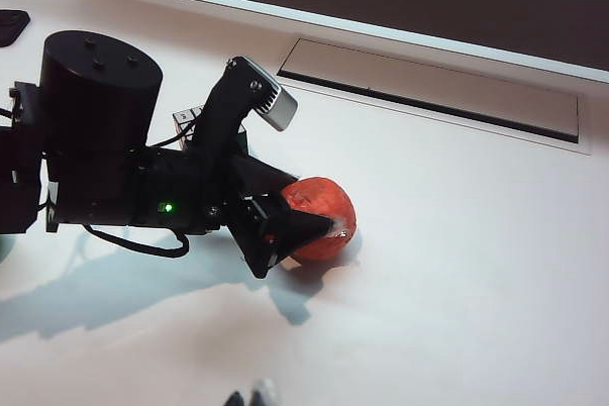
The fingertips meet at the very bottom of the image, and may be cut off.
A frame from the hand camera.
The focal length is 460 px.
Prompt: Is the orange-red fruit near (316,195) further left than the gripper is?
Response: Nope

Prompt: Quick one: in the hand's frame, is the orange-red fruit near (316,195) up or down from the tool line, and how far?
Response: 100 millimeters down

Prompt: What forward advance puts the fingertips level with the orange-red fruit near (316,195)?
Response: About 276 millimeters

